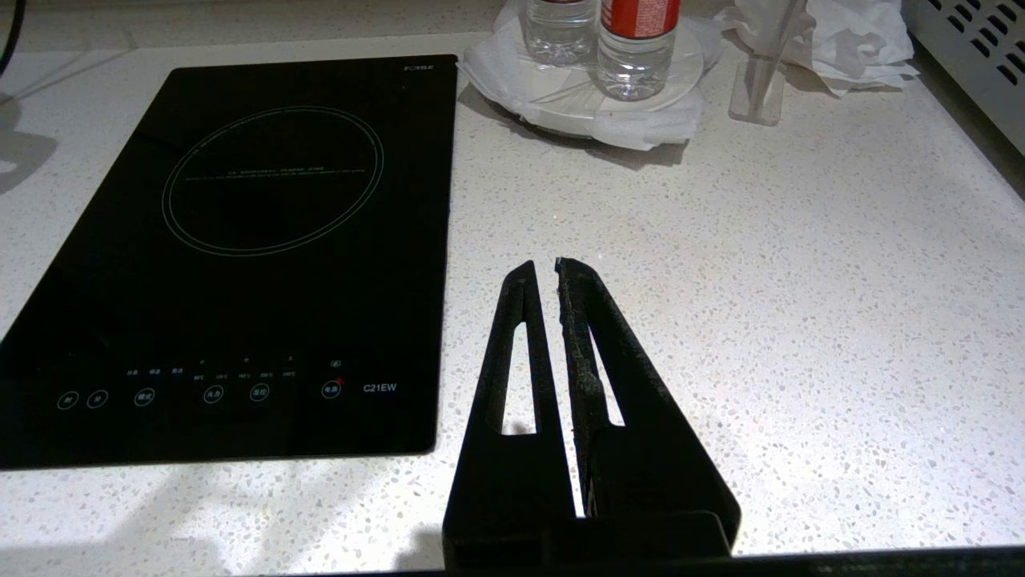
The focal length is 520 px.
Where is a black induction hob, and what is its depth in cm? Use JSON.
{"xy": [226, 333], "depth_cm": 35.3}
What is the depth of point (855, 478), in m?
0.29
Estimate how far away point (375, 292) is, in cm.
36.9
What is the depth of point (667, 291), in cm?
36.9
